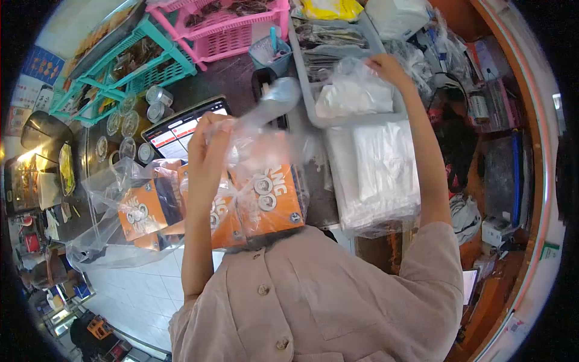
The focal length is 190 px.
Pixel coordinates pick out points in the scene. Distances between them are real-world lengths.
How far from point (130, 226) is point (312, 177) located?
1.645ft

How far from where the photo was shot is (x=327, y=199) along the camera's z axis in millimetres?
507

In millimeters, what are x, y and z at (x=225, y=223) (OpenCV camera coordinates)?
(-111, 80, 321)

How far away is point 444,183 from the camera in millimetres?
242

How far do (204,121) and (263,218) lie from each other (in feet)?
0.640

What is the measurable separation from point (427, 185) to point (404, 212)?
274 millimetres

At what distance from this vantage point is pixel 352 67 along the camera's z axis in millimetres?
375

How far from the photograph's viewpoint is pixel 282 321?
0.499ft

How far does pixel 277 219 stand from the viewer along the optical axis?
32.4 cm

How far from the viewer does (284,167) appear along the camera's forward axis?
0.323 m

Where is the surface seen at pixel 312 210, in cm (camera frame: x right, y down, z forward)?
(7.2, 8.9, 51.5)

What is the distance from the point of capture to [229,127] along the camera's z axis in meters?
0.196

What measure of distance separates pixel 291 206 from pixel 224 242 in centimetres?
14.5

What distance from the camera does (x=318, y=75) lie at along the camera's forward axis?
0.451 metres

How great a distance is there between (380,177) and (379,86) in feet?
0.820

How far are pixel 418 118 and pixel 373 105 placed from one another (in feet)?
0.520

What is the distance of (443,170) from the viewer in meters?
0.246

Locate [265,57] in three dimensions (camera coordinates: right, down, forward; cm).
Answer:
(-5.8, -32.4, 41.7)
